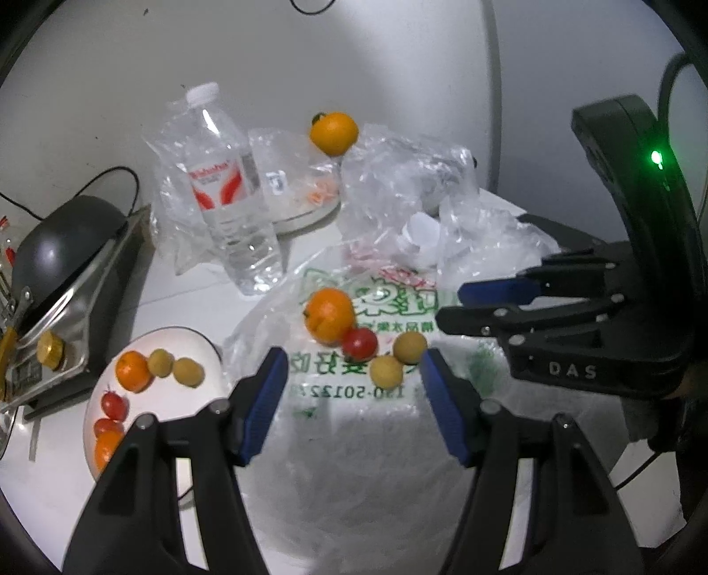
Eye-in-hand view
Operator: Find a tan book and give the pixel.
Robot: This photo doesn't show any tan book.
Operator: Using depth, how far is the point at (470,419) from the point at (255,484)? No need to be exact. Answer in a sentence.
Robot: I get 0.15 m.
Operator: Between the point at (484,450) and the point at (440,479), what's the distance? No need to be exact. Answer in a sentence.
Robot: The distance is about 0.11 m.
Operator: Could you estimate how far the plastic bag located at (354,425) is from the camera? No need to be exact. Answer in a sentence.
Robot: The camera is 0.17 m from the plastic bag located at (354,425).
